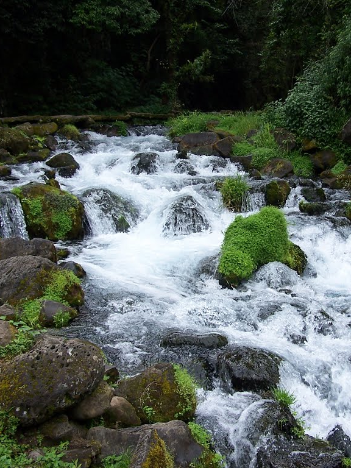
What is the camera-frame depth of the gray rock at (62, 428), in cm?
353.5
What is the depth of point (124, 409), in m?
3.920
